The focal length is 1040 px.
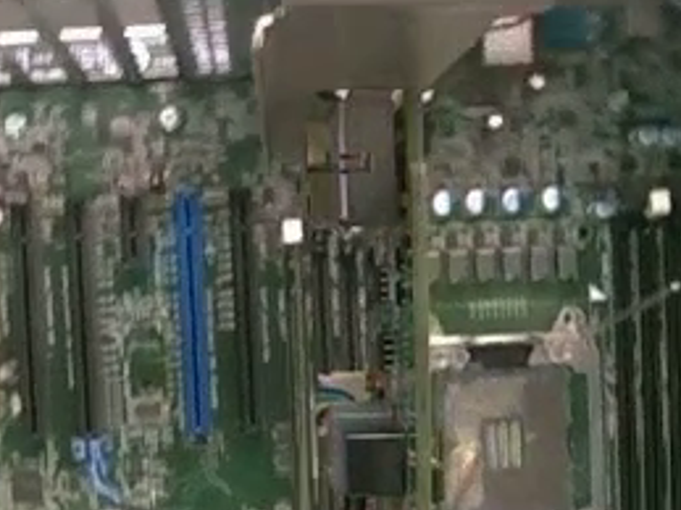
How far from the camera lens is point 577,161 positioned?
406 millimetres

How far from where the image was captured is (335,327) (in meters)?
0.39

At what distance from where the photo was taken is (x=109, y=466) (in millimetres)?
379

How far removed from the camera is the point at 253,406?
38.5cm

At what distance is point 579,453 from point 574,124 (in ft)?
0.41

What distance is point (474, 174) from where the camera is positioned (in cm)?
40.3

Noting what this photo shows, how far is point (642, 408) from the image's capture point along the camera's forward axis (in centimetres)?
39.7

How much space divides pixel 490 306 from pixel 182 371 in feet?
0.39

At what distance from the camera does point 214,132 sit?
15.71 inches

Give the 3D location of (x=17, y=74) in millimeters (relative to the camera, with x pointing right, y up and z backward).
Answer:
(-117, 65, -381)

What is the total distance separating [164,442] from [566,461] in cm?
15.3

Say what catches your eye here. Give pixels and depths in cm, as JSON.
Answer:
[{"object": "CPU socket", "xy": [516, 453], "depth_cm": 39.2}, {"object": "motherboard", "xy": [106, 387], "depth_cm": 38.5}]

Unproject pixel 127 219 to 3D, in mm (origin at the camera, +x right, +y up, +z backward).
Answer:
(-79, 13, -384)

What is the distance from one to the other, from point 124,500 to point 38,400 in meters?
0.05

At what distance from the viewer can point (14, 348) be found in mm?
383
